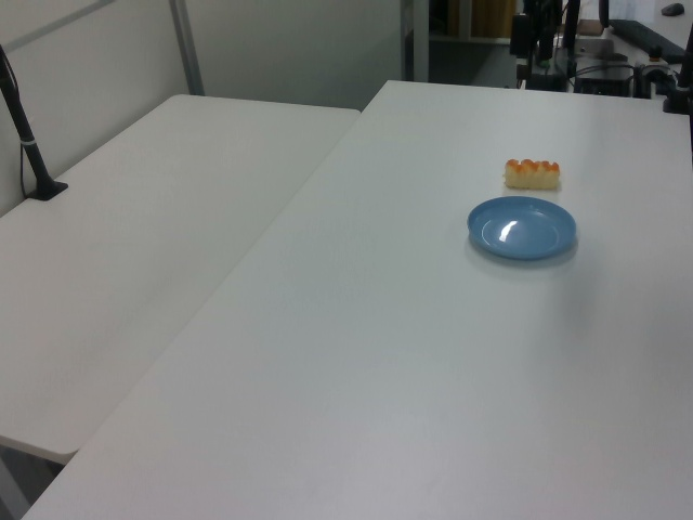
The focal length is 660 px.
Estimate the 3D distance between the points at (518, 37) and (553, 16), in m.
0.095
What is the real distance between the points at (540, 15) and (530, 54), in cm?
5.9
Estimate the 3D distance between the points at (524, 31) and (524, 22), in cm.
1.4
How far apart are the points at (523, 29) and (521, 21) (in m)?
0.012
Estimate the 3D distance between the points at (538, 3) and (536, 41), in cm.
5.3
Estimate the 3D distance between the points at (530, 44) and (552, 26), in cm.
8.0
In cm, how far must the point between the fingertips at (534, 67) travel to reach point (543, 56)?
4.4
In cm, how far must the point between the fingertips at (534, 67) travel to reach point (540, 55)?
4.4
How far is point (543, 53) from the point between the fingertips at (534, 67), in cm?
4.4
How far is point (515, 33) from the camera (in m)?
0.965
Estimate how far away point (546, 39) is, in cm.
106.2
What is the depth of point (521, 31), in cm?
96.2
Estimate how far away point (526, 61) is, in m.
0.996
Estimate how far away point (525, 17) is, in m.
0.949
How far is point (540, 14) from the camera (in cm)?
98.1
